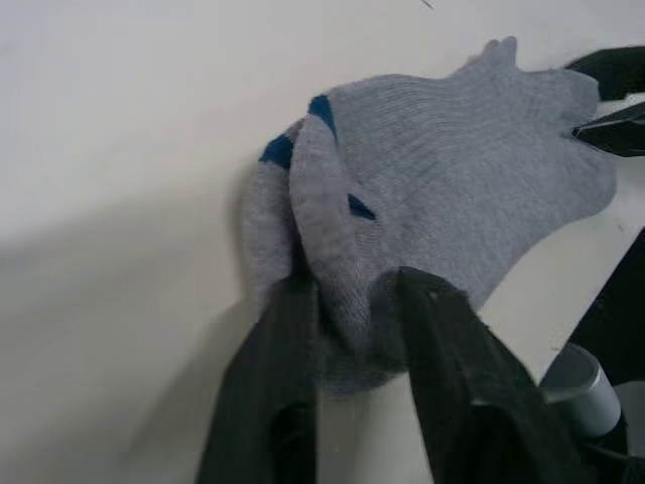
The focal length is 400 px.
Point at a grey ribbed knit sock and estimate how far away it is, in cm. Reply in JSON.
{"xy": [439, 176], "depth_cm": 12.8}
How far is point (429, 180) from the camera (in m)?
0.12
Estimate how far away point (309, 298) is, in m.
0.08
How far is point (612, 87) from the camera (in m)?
0.22
